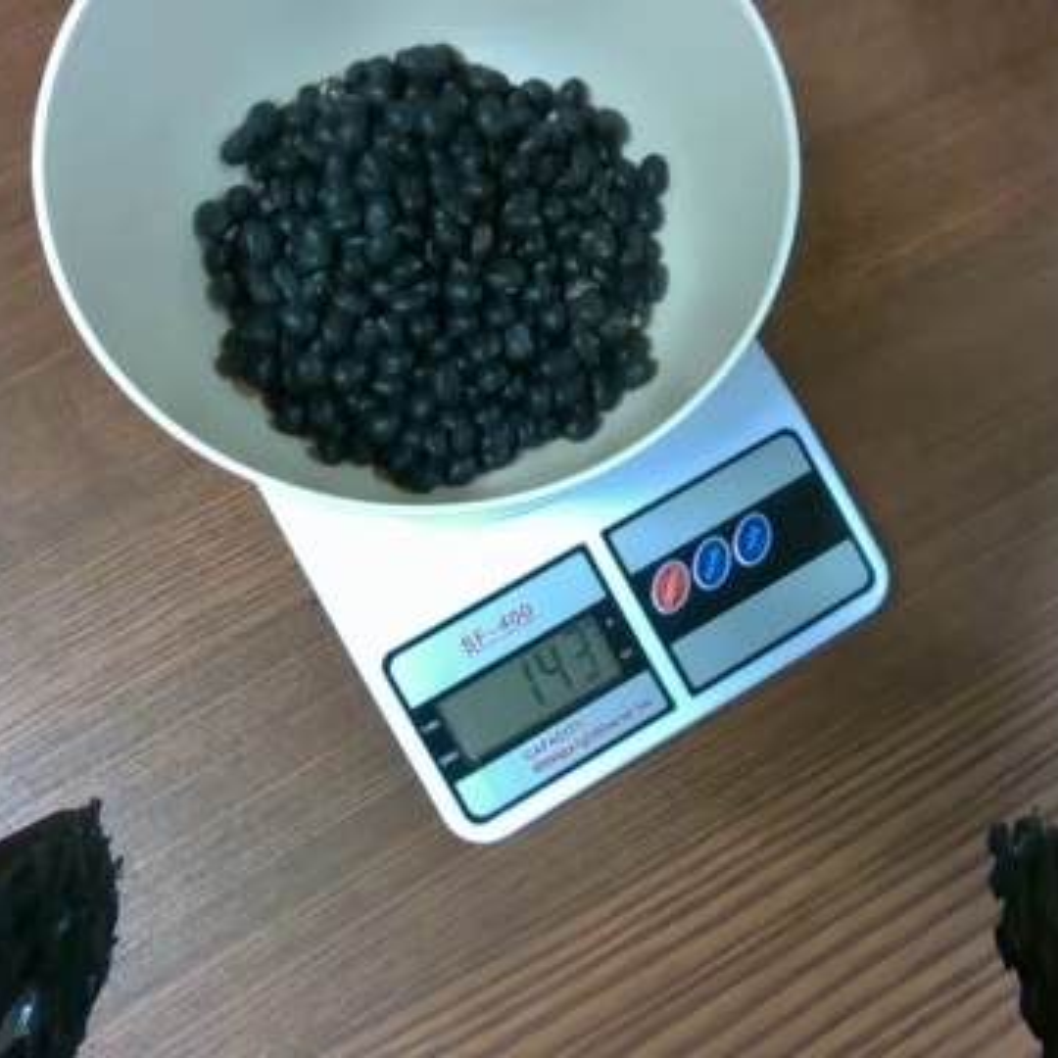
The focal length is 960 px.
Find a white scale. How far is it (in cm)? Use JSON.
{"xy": [559, 630], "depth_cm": 27.6}
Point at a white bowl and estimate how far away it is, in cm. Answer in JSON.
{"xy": [160, 63], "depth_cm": 23.2}
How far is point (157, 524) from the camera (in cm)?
29.2
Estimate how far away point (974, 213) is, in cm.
33.2
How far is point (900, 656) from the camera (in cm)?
30.4
